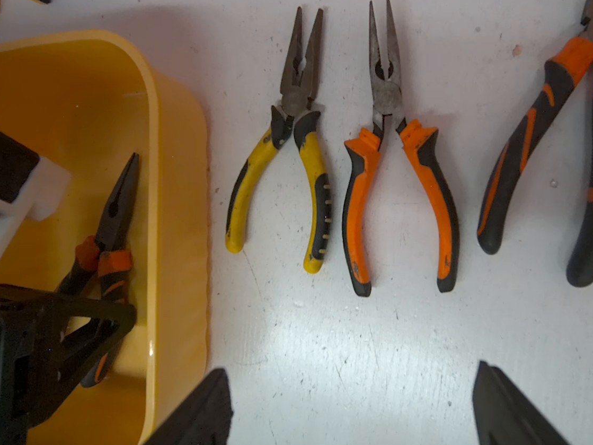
Order point (134,200) and point (546,132) by distance to the camera: which is closest?
Should be point (546,132).
What's the depth to point (132,185)? Roughly is fine.
30 centimetres from the camera.
Need depth of point (232,78) from the camera. Roughly is fine.
I'd estimate 27 centimetres.
Which has the lower depth value, point (209,308) or point (587,78)?
Point (587,78), by the look of it.
how far between point (587,78) and point (232,78)
Roughly is fine.
23 centimetres or so.
What distance is there between point (209,308) and point (132,185)? Roughly is fine.
Just about 10 centimetres.
